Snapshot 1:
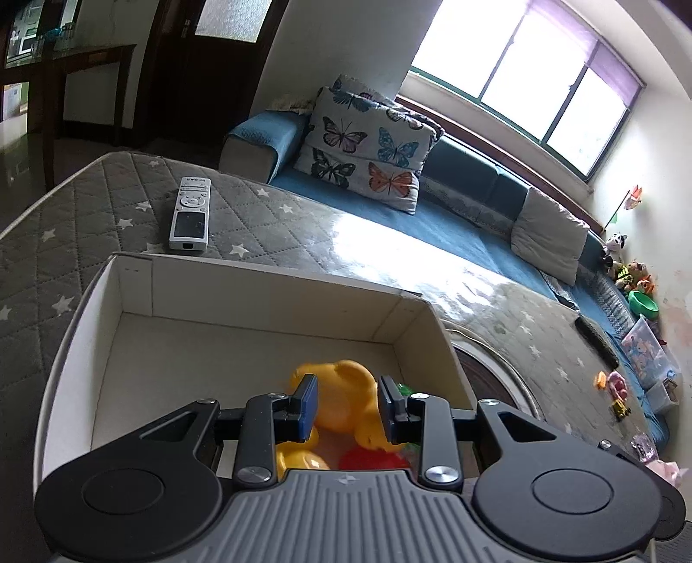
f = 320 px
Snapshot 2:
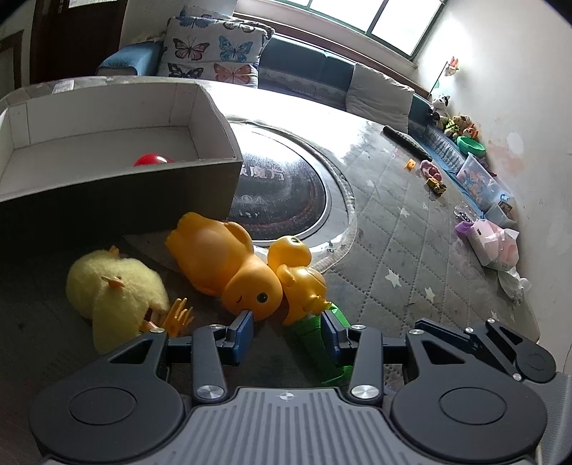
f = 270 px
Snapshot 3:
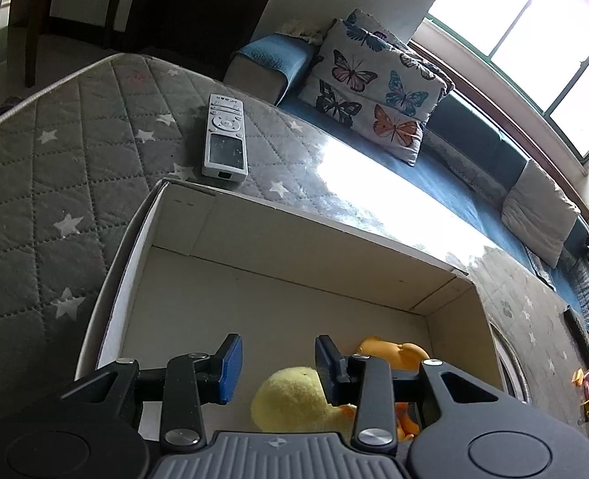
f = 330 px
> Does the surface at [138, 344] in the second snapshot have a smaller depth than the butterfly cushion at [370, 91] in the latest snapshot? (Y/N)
Y
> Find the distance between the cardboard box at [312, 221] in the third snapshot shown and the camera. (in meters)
roughly 0.22 metres
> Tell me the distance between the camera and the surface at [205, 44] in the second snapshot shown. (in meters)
roughly 1.12 metres
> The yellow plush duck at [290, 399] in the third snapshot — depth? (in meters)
roughly 0.16 metres
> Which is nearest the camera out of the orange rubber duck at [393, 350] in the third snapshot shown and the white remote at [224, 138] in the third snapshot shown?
the orange rubber duck
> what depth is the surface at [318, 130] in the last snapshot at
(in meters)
roughly 0.48 metres
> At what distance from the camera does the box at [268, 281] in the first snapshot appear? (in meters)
roughly 0.24 metres
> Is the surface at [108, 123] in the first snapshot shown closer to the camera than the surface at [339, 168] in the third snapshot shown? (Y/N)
N
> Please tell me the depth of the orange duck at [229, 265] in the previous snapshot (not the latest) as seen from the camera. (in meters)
roughly 0.18 metres
